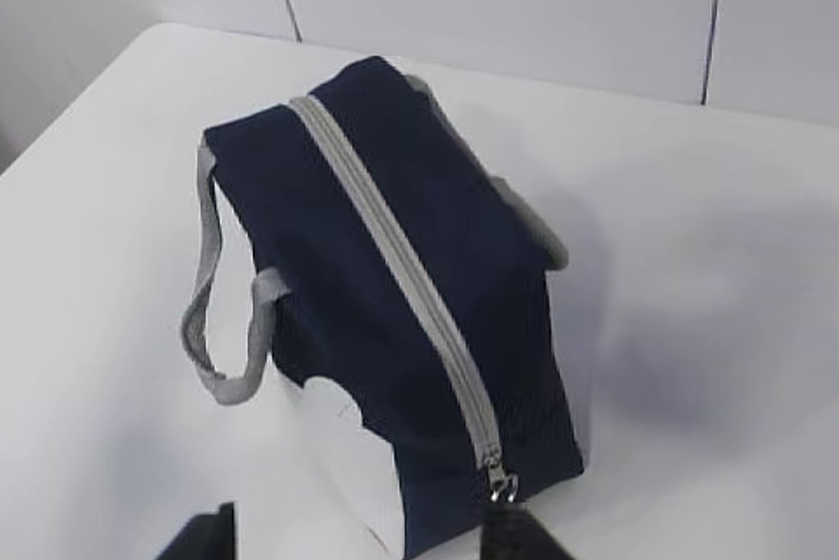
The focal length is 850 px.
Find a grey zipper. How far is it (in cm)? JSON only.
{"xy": [414, 280], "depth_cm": 39.8}
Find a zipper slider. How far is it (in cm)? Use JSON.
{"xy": [503, 484], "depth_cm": 46.6}
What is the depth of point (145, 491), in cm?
61.1
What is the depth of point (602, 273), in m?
0.638
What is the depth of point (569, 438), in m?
0.502
